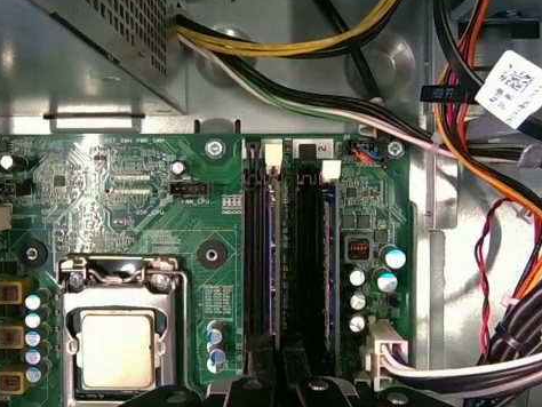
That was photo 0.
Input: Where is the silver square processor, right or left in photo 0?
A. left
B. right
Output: A
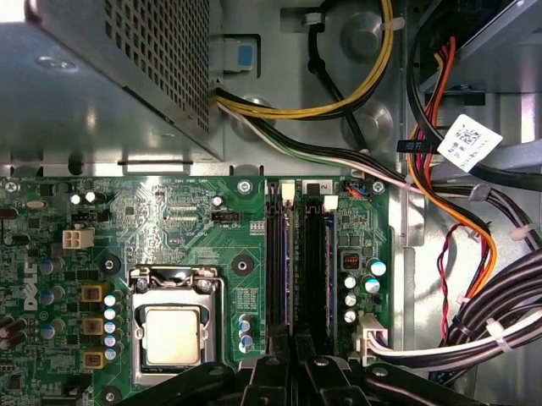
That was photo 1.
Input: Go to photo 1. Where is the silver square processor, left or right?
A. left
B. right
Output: A
